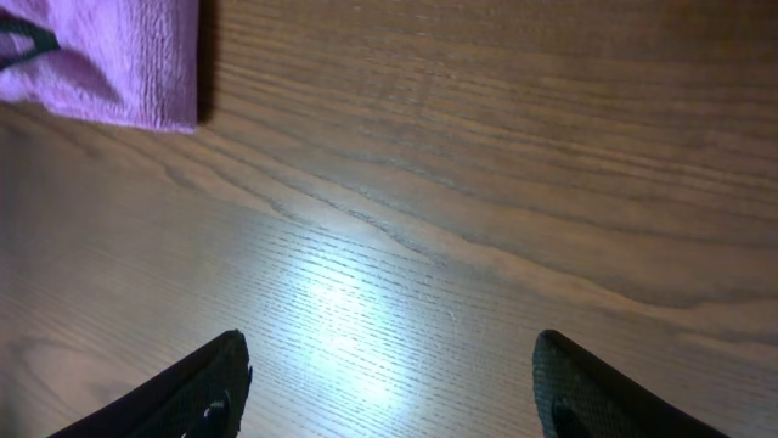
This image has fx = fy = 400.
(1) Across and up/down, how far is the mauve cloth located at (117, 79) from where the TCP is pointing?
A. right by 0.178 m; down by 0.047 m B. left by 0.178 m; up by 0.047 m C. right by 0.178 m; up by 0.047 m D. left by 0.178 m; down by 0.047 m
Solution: B. left by 0.178 m; up by 0.047 m
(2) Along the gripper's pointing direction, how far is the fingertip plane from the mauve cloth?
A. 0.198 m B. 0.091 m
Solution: A. 0.198 m
